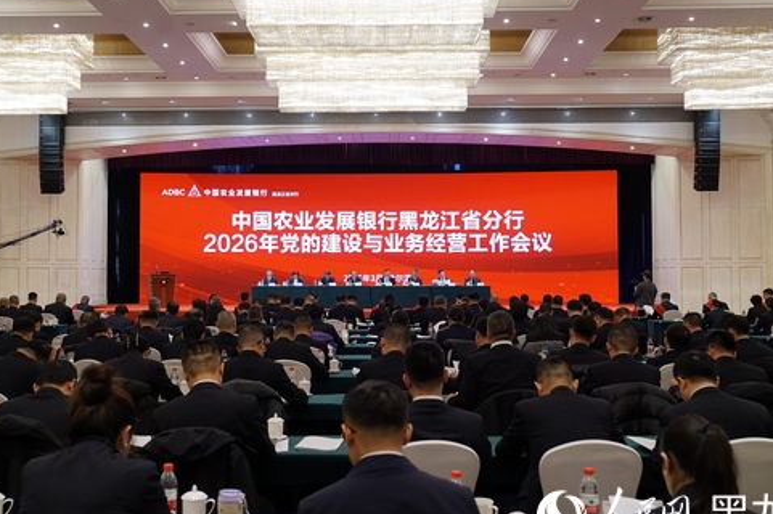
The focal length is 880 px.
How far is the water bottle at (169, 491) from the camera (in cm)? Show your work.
Edges: (164, 463), (176, 513)
Physical size ≈ 16.5 cm
Size in pixels = √((176 − 164)² + (513 − 463)²) = 51 px
Depth = focal length × physical size / size in pixels = 880 × 16.5 / 51 = 284.7 cm
